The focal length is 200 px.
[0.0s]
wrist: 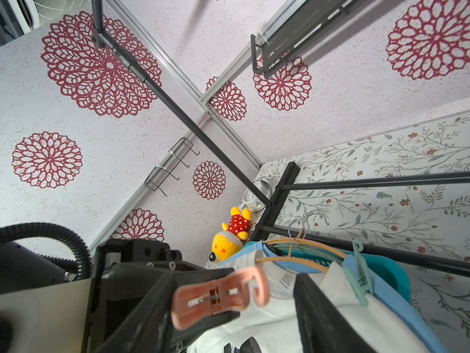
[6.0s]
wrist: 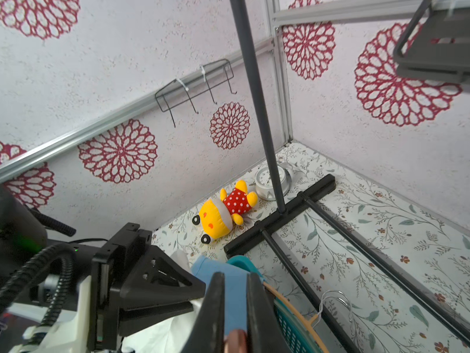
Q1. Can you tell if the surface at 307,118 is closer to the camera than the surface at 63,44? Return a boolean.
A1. False

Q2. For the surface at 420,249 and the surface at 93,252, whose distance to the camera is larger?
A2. The surface at 420,249

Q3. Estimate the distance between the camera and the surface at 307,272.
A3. 18.7 inches

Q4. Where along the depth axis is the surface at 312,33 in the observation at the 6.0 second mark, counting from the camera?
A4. 21.6 inches

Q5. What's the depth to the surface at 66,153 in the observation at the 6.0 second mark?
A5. 21.3 inches

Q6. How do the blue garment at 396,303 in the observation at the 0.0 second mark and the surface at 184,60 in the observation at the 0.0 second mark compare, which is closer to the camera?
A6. The blue garment at 396,303 in the observation at the 0.0 second mark

